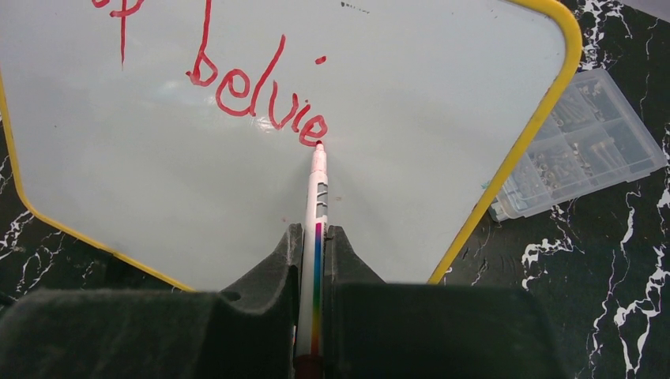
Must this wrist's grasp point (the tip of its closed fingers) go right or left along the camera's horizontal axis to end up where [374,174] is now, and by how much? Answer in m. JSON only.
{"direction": "right", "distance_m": 0.030}

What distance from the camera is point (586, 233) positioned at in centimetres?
37.7

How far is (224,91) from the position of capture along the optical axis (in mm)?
199

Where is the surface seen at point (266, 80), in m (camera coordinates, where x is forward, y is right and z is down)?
(0.188, -0.038, -0.062)

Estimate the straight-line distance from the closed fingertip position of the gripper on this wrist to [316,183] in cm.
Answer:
2.7

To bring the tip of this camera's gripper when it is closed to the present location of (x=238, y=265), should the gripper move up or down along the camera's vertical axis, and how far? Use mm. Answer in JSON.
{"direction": "down", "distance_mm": 38}

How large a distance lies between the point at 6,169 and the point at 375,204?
1.259ft

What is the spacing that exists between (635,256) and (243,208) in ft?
1.384

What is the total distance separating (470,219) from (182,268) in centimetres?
22.6

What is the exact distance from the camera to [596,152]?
0.365 meters

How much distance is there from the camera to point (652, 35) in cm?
49.0

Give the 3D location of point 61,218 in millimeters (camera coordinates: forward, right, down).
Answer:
(299, -242, 22)

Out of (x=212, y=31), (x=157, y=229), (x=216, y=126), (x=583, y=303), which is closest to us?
(x=212, y=31)

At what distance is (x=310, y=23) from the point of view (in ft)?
0.551

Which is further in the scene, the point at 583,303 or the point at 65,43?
the point at 583,303

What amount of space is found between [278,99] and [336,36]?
0.047 metres

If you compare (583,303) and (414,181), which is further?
(583,303)

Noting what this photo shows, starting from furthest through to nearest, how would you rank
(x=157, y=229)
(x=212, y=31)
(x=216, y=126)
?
(x=157, y=229) > (x=216, y=126) > (x=212, y=31)

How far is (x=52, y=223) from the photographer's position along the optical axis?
305mm

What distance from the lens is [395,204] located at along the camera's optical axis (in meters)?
0.198

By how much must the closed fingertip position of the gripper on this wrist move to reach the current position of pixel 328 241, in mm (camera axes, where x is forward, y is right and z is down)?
(-29, 5, -1)

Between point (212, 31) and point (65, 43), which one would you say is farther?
point (65, 43)

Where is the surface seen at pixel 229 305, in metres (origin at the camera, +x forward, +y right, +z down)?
(0.041, -0.013, 0.014)

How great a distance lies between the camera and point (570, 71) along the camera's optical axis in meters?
0.148

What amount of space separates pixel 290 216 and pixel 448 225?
98 mm

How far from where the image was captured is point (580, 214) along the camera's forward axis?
1.261 feet

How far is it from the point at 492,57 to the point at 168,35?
0.173m
